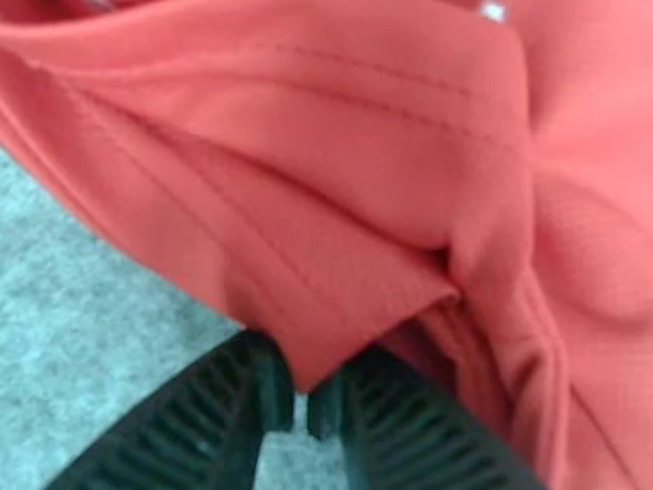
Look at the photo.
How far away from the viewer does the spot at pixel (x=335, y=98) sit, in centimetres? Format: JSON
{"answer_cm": 12.4}
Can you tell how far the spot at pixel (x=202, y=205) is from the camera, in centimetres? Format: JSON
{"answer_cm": 12.8}
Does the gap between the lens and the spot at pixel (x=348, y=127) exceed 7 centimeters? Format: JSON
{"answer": true}
